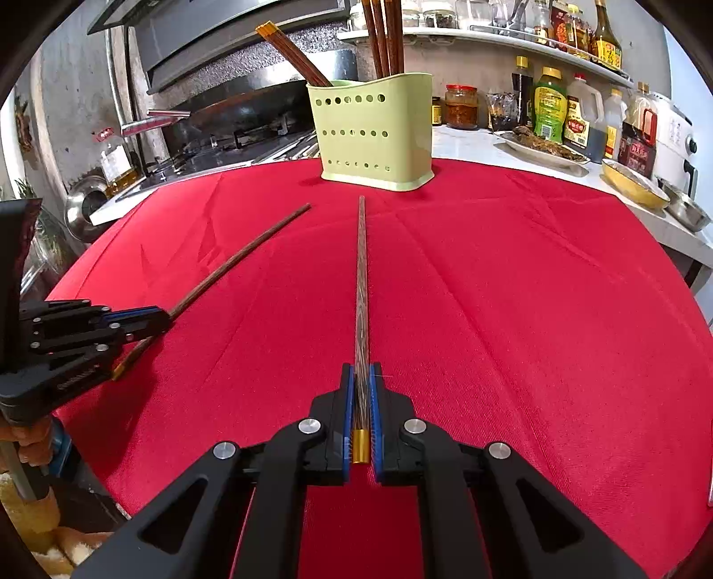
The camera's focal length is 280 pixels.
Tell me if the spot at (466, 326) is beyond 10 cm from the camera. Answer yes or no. yes
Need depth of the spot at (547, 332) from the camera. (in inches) Approximately 5.5 in.
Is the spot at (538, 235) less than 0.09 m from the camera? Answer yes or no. no
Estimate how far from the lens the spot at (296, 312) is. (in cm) That's 17.4 cm.
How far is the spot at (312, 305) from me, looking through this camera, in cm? It's about 17.7 cm away.
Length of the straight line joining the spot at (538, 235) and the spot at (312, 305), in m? Roughly 0.209 m.
